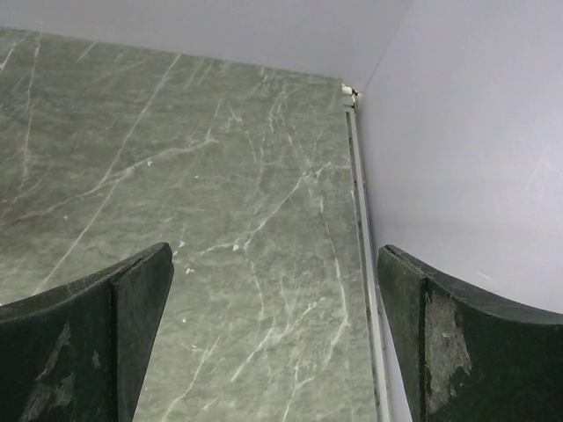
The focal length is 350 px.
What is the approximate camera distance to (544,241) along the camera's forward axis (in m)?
0.293

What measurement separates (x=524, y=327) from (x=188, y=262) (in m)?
0.471

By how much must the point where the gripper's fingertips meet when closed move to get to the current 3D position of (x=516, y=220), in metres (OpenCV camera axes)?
(0.218, -0.006, 0.172)

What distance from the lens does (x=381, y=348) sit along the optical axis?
502 mm

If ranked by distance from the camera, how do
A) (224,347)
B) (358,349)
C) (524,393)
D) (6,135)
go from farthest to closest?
(6,135), (358,349), (224,347), (524,393)

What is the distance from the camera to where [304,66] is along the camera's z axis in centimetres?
69.0

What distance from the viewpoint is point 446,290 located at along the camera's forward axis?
0.303ft

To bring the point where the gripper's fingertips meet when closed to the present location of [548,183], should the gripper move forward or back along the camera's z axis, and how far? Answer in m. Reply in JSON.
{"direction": "forward", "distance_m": 0.144}

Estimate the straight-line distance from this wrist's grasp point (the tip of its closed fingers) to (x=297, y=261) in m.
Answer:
0.382

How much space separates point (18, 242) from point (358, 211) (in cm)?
50.3

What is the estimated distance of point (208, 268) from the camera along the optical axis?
493mm

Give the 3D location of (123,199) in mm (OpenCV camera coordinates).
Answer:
(-245, -14, 513)

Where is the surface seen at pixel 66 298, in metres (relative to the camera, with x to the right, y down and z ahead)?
(-0.053, 0.022, 0.082)

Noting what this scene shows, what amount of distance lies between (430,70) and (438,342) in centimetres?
47.9

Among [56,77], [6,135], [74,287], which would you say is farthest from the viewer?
[56,77]

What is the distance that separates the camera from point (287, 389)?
1.459 feet

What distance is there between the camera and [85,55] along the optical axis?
61.4 cm

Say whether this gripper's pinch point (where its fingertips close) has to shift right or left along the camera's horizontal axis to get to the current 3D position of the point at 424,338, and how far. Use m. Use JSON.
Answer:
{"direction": "right", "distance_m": 0.044}

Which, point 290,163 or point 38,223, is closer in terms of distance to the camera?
point 38,223

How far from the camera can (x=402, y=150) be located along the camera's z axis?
54.0 centimetres

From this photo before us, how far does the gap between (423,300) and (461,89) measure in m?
0.394

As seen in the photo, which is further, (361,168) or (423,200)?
(361,168)

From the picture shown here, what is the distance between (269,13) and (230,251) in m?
0.410

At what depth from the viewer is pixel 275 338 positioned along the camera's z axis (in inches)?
18.49

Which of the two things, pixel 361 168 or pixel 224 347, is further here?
pixel 361 168

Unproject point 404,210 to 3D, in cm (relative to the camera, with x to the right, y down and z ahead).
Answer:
(17.5, 0.3, 52.1)

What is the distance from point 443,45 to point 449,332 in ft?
1.563
